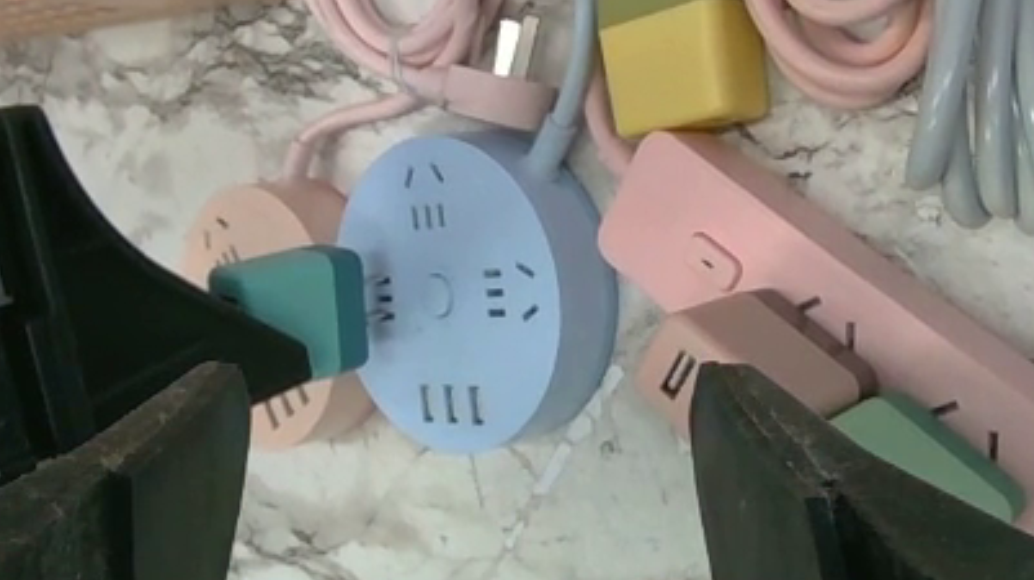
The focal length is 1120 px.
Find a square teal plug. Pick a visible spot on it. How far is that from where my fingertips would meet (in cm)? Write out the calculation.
Where the fingertips would meet: at (472, 388), depth ≈ 14.9 cm
Square teal plug: at (890, 424), depth ≈ 25.3 cm
Forward = object depth - fingertip depth = 25.3 - 14.9 = 10.4 cm
Right of the fingertips ≈ 9.0 cm
Down from the fingertips ≈ 2.1 cm
Straight-line distance = √(forward² + right² + down²) = √(10.4² + 9.0² + 2.1²) = 13.9 cm
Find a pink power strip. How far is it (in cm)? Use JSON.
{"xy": [710, 230], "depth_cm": 30.4}
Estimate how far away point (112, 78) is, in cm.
55.9
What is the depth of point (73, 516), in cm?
9.2
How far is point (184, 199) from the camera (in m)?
0.526
